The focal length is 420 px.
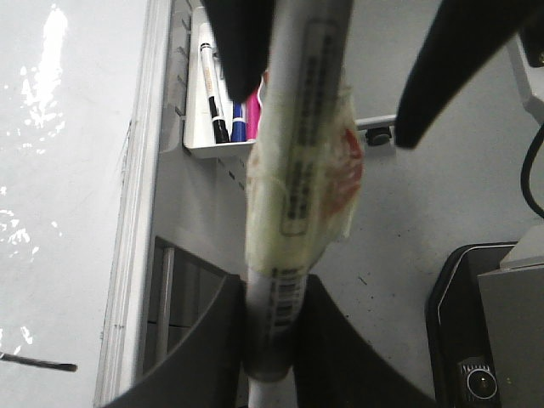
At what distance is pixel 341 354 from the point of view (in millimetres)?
77

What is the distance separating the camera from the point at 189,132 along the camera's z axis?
17.60 inches

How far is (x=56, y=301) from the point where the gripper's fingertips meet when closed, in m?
0.160

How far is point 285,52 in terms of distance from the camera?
0.077 meters

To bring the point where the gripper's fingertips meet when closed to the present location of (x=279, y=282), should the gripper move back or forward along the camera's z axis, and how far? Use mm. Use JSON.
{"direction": "back", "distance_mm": 22}

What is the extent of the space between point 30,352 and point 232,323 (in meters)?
0.176

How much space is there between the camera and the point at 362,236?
1067mm

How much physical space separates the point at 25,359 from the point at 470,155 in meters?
1.085

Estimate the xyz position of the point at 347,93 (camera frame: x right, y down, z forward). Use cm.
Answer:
(1.7, -2.1, 9.3)

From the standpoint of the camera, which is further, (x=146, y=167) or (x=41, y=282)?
(x=146, y=167)

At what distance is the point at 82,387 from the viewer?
220 mm

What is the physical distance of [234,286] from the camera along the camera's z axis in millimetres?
104

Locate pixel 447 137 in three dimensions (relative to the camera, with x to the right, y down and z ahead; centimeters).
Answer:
(46.1, -13.1, 111.2)

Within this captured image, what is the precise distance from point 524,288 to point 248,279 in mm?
665

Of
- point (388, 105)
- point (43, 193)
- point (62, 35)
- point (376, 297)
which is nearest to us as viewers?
point (43, 193)

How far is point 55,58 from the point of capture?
0.266m

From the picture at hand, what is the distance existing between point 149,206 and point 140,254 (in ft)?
0.103

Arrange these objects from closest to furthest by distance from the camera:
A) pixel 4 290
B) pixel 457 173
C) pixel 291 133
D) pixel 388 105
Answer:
pixel 291 133
pixel 4 290
pixel 457 173
pixel 388 105

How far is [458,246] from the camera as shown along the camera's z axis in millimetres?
999

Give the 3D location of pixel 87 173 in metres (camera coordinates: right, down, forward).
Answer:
(-0.112, -0.008, 0.256)

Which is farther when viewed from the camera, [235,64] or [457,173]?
[457,173]

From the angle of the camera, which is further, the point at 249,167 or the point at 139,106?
the point at 139,106

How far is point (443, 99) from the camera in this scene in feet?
0.257

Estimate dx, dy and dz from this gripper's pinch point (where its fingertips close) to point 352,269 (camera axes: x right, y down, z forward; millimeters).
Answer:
(198, 172, 924)

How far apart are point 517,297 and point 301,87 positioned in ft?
2.321

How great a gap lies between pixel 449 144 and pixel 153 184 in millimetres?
996

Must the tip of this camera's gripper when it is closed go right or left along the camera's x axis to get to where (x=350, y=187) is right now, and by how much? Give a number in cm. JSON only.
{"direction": "right", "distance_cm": 2.0}
